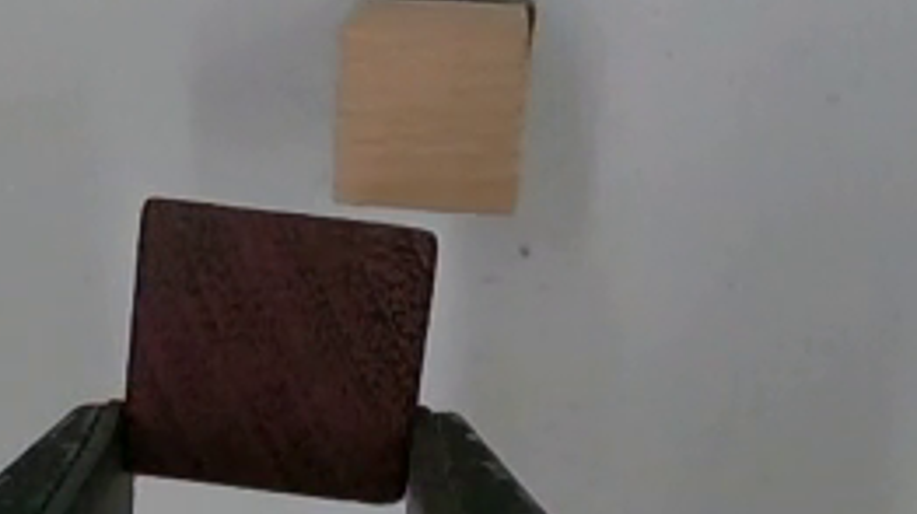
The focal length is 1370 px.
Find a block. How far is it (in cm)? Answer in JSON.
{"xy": [281, 323], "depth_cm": 14.0}
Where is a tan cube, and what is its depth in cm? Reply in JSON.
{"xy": [428, 68], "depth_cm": 21.7}
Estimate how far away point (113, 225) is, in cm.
32.5
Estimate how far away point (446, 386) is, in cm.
32.9
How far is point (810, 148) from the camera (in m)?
0.298
